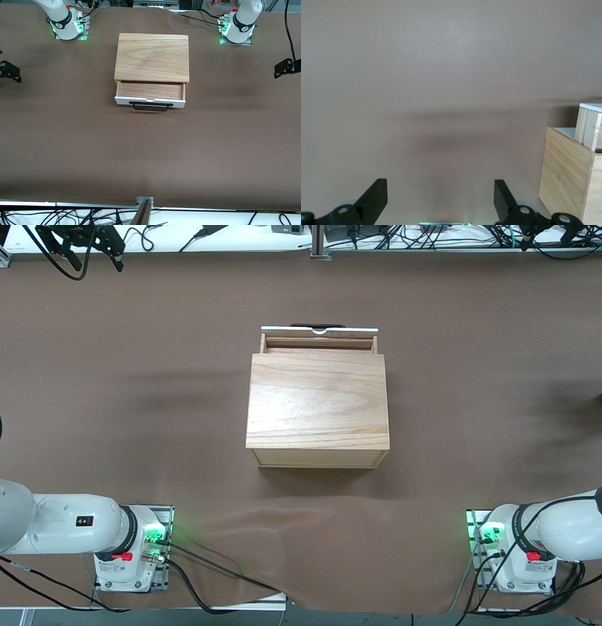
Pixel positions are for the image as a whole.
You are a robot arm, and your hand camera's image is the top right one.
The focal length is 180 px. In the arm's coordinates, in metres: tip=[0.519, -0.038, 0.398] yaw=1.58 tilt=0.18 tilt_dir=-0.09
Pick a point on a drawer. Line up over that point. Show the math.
Drawer: at (589, 124)
Spot straight below the gripper: (452, 100)
Error right in the picture ≈ 0.329 m
Error up in the picture ≈ -0.038 m
Picture right, in the arm's axes = (cos(yaw), sin(yaw)) = (cos(1.58), sin(1.58)) = (-0.009, 1.000)
Picture up, in the arm's axes = (-sin(yaw), cos(yaw)) = (-1.000, -0.009)
Move = error right * picture right + error up * picture up = 0.329 * (-0.009, 1.000) + (-0.038) * (-1.000, -0.009) = (0.035, 0.329) m
New position = tip + move = (0.519, -0.038) + (0.035, 0.329) = (0.554, 0.291) m
Length of the move = sqrt(0.035^2 + 0.329^2) = 0.331 m
Lined up to begin with (within 0.02 m)? 0.331 >= 0.02, so no
